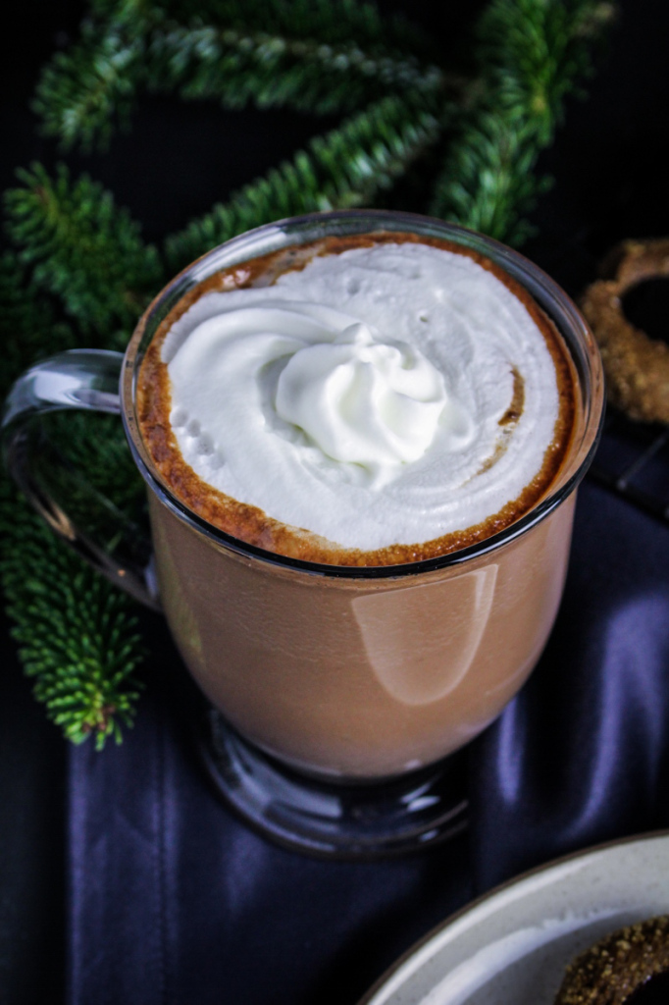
Prompt: How far off is the mug base from whoever took this picture? Round it. Write numbers in words.
Response: Thirty-six centimetres

Prompt: Work out how far the whipped cream swirl near (367, 394) is from the camera's viewpoint. Round it. Write numbers in words.
Response: Twenty-eight centimetres

Prompt: Please identify which of the mug rim near (357, 225) and the spot at pixel (175, 156) is nearest the camera.
Response: The mug rim near (357, 225)

Prompt: Estimate, in the real 3D scene, the distance from the mug rim near (357, 225) to the spot at pixel (352, 637). Round it. Write numbers in words.
Response: Nine centimetres

Prompt: Depth reading at the spot at pixel (352, 637)? Round it. Write numbers in words.
Response: Twenty-eight centimetres

Prompt: How far is the spot at pixel (211, 504) from me, looking through this camera? Round it. Write numbers in words.
Response: Twenty-eight centimetres

Prompt: What's the range from the camera to the spot at pixel (663, 277)? Round it. Write numbers in words.
Response: Thirty-nine centimetres

